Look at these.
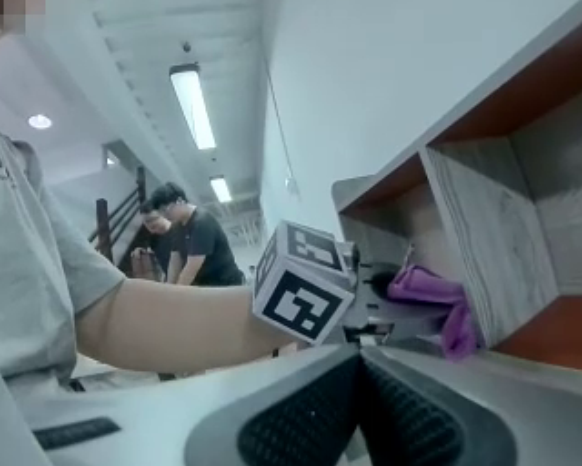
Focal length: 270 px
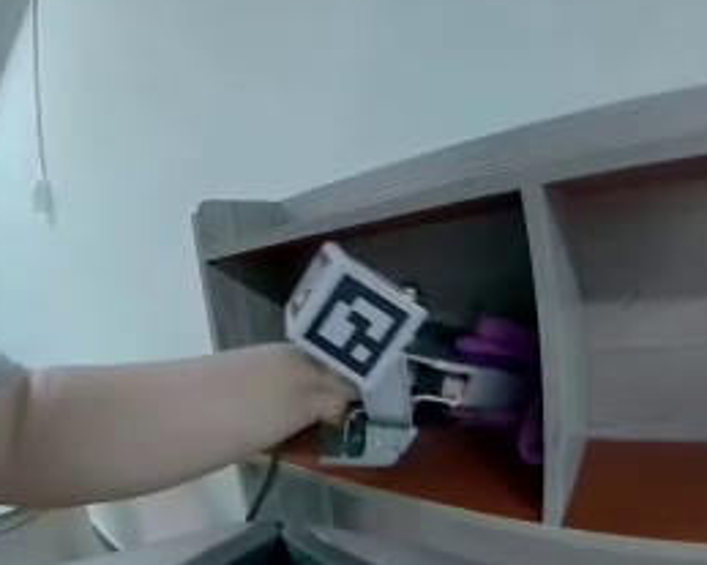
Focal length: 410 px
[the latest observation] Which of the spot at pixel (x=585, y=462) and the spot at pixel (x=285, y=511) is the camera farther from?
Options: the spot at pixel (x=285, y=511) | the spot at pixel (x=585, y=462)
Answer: the spot at pixel (x=285, y=511)
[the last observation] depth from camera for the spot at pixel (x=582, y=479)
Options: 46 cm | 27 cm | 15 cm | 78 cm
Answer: 27 cm
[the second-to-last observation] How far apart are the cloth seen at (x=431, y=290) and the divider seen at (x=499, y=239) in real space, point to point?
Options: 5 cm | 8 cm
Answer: 8 cm
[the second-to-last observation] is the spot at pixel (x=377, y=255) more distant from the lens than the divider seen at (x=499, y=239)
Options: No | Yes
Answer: Yes
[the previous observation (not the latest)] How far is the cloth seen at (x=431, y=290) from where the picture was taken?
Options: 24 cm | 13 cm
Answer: 24 cm
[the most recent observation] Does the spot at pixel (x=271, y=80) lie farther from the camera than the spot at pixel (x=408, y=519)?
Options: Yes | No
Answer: Yes
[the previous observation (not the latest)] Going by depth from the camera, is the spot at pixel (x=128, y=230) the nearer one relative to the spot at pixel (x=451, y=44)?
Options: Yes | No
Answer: No
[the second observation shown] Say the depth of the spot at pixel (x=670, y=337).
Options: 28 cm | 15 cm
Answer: 28 cm
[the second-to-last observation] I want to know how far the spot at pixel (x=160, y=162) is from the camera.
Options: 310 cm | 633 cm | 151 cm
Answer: 310 cm
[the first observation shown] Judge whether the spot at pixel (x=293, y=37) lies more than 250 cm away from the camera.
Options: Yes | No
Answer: No
